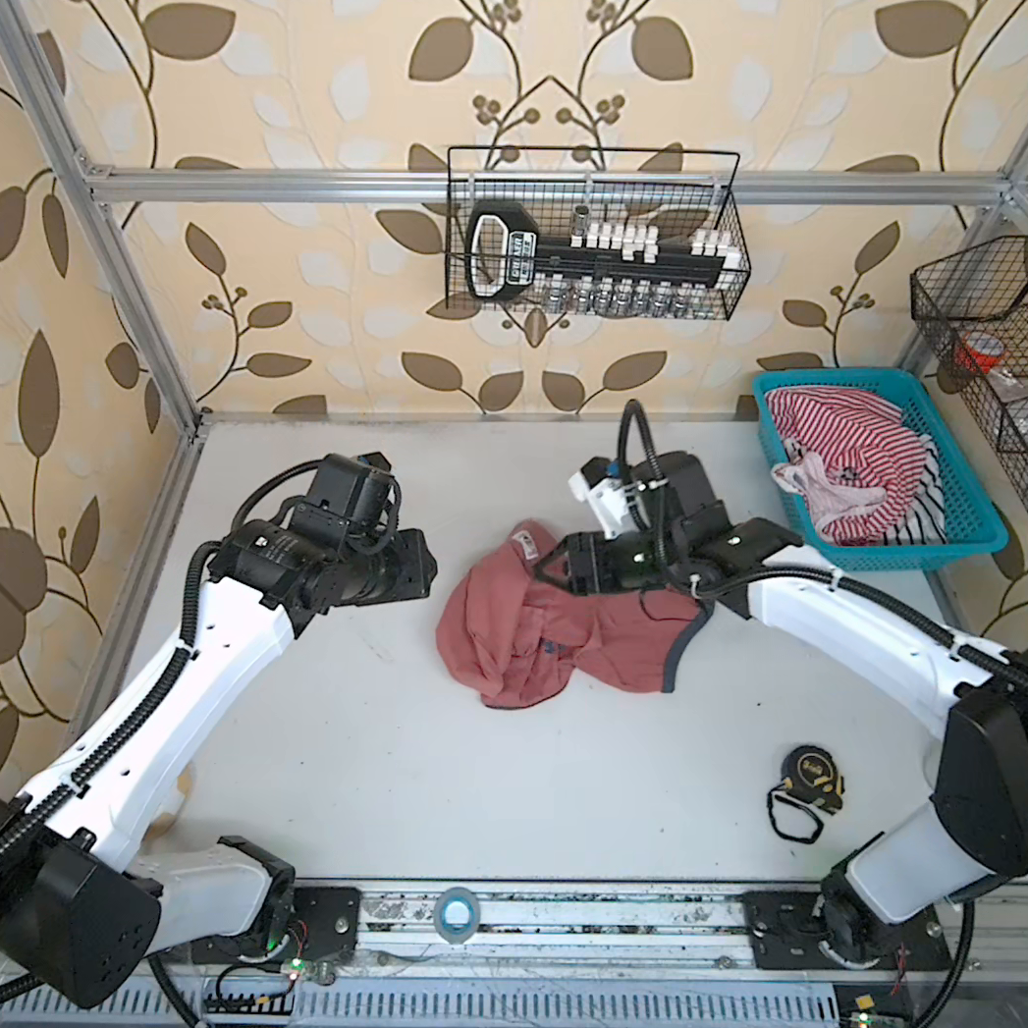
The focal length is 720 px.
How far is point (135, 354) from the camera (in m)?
1.118
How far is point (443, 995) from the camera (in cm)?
72.2
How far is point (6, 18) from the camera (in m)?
0.778
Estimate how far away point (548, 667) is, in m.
0.925
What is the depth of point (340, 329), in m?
1.125
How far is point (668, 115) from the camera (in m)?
0.876
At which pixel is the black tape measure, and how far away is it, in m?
(788, 795), 0.835 m
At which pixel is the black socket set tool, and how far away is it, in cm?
(596, 268), 85.5 cm
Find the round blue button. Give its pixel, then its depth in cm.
(457, 913), 77.1 cm
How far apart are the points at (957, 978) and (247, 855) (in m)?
0.694
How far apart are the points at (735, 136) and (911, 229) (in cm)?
30.1
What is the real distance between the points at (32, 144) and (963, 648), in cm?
108.9
